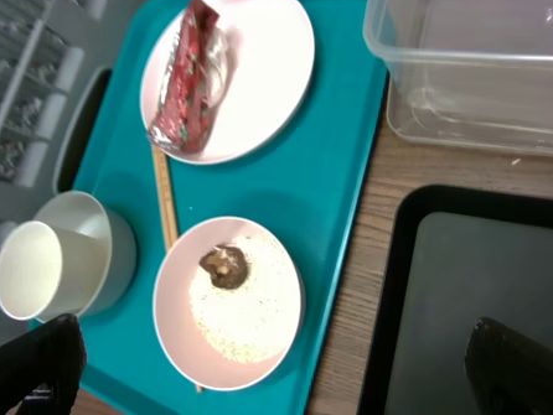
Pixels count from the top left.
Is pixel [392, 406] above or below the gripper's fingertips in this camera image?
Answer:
below
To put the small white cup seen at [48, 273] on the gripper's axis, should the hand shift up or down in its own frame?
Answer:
down
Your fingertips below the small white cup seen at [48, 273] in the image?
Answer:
yes
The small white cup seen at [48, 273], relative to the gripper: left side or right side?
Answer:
left
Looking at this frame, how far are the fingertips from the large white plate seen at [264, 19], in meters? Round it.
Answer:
around 0.35 meters
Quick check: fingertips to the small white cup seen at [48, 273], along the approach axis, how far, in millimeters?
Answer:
around 180 millimeters
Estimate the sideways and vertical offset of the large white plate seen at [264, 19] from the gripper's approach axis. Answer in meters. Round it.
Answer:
0.01 meters to the left, 0.06 meters up
